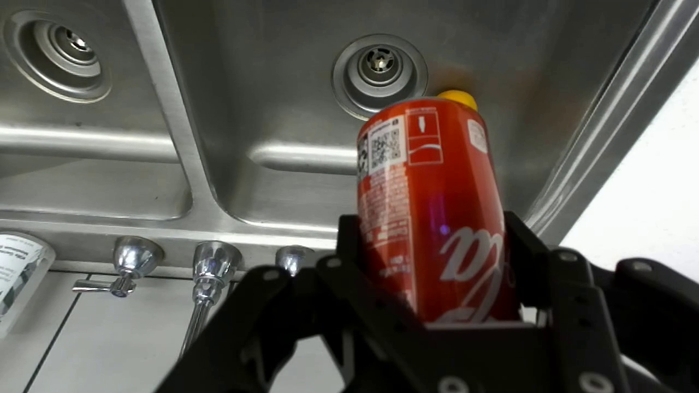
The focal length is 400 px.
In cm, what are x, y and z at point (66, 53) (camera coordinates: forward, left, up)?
(45.6, 32.5, 16.3)

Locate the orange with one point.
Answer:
[460, 99]

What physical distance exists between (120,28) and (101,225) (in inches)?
8.63

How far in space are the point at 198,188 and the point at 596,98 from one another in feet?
1.27

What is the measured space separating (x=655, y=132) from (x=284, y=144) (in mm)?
399

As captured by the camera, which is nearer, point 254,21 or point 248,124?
point 254,21

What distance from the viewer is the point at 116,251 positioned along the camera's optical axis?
18.97 inches

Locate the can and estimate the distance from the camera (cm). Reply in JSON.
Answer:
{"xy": [431, 180], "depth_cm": 13.8}

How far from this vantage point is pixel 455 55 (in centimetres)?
43.8

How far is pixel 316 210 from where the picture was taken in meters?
0.48

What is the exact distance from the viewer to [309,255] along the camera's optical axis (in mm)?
471

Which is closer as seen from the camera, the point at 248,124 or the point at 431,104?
the point at 431,104

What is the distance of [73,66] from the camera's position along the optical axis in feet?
1.53

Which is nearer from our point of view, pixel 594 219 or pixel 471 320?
pixel 471 320

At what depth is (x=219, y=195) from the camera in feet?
1.49

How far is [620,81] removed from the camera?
311 millimetres

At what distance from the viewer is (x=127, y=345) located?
0.48 m

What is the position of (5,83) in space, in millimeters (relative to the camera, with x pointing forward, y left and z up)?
(472, 408, 133)

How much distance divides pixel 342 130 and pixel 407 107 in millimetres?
363
